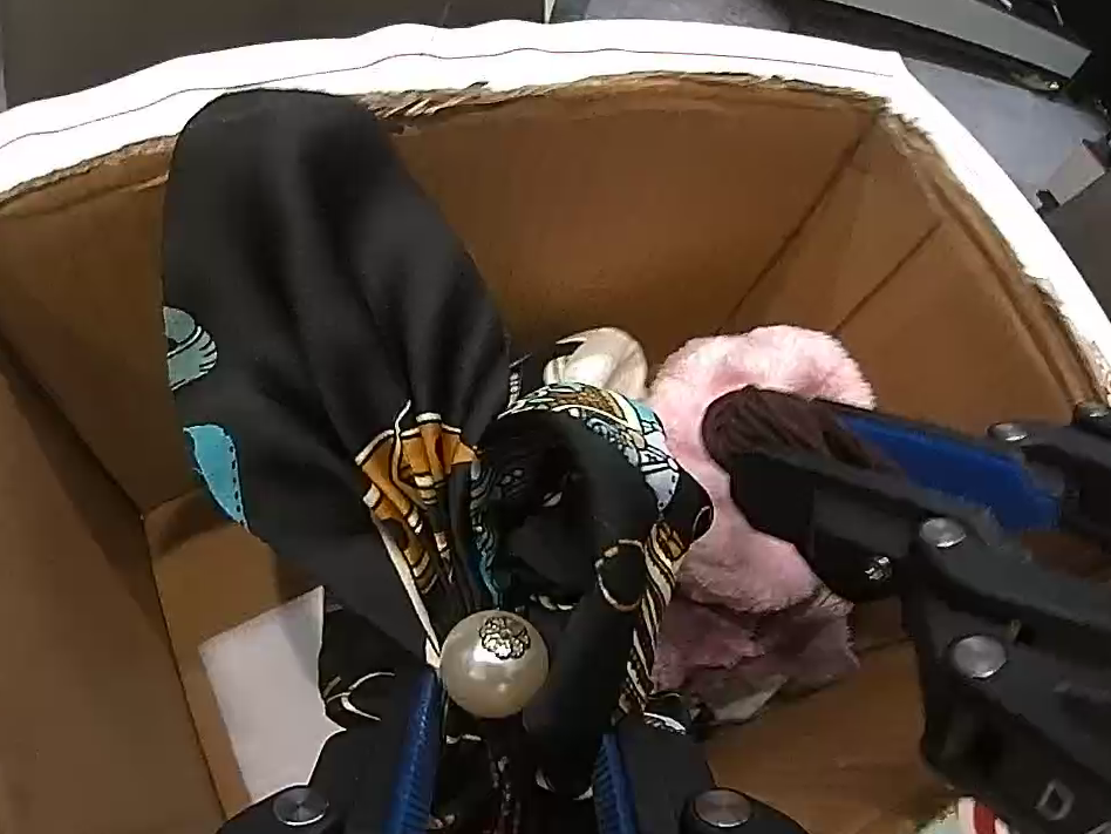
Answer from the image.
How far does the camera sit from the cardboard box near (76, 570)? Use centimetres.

The z-distance from the camera to the cardboard box near (76, 570) is 13.6 cm.

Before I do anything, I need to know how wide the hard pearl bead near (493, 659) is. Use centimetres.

The span of the hard pearl bead near (493, 659) from edge to edge is 1.5 cm.

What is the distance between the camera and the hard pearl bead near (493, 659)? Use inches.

Relative to the camera, the hard pearl bead near (493, 659) sits at a depth of 3.9 in.

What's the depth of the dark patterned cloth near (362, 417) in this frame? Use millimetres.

From the viewpoint of this photo, the dark patterned cloth near (362, 417) is 106 mm away.

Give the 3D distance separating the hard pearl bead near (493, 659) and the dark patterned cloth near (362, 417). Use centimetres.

The real-world distance between the hard pearl bead near (493, 659) and the dark patterned cloth near (362, 417) is approximately 4.1 cm.

